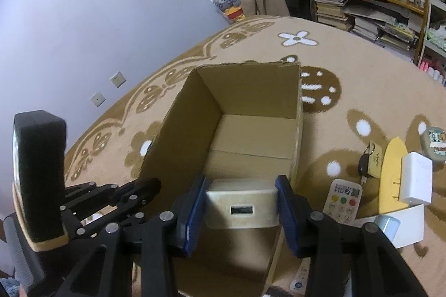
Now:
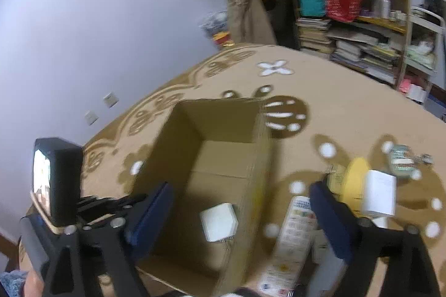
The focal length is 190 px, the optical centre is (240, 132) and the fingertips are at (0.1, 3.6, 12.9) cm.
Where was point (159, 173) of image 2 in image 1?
[171, 154]
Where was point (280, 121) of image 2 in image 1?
[310, 94]
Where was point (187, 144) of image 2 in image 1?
[205, 118]
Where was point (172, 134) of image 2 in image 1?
[187, 106]
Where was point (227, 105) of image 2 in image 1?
[257, 69]
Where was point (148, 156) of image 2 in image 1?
[158, 134]
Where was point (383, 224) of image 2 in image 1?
[421, 212]
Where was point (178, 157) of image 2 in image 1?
[195, 134]
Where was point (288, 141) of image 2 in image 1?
[320, 115]
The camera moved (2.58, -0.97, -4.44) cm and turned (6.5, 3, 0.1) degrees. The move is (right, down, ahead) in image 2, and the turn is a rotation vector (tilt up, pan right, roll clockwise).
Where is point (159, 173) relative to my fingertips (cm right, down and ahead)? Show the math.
Same point in image 1: (171, 154)
Lens distortion: small
Corrected for the turn = (171, 154) rotated by (-6.5, -3, -0.1) degrees = (158, 177)
Parallax in y = 177 − 173 = 4 px, too small to triangulate
Depth by eye ≈ 25.7 cm
Right of the camera ≈ -12.0 cm
Down from the camera ≈ 6.2 cm
From the fingertips = (right, down, depth) − fingertips = (-12.0, 6.2, 25.7) − (0.1, 3.6, 12.9) = (-12.1, 2.6, 12.8) cm
If I closed now, would that point be between the fingertips? no
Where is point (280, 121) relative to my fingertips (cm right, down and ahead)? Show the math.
Same point in image 1: (310, 94)
Lens distortion: too large to triangulate
Depth by eye ≈ 35.8 cm
Right of the camera ≈ 7.7 cm
Down from the camera ≈ -2.0 cm
From the fingertips = (right, down, depth) − fingertips = (7.7, -2.0, 35.8) − (0.1, 3.6, 12.9) = (7.6, -5.6, 22.9) cm
If I closed now, would that point be between the fingertips? no
